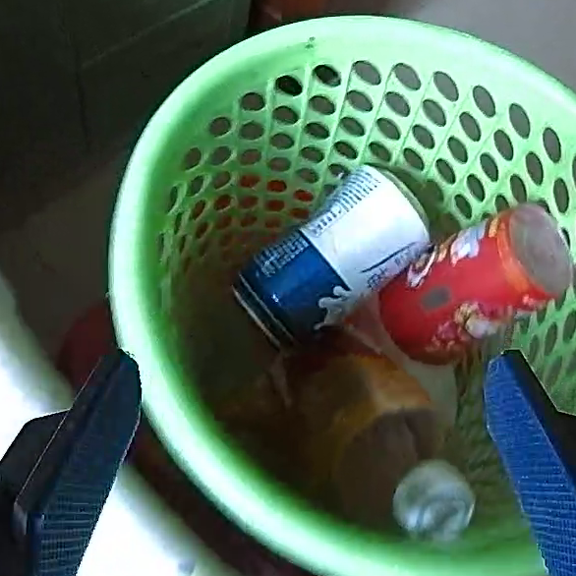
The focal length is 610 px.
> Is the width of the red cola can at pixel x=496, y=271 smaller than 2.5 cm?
no
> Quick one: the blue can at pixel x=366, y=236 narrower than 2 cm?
no
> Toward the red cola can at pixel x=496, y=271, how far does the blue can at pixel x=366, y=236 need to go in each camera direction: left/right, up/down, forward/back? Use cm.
right by 6.8 cm, down by 1.8 cm, back by 2.4 cm
